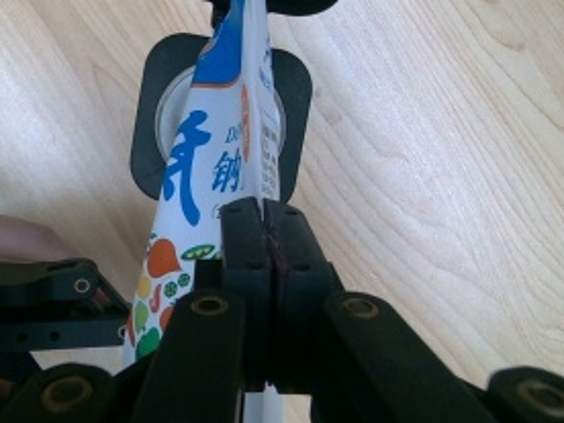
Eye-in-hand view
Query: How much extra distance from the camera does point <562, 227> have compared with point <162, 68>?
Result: 12.4 cm
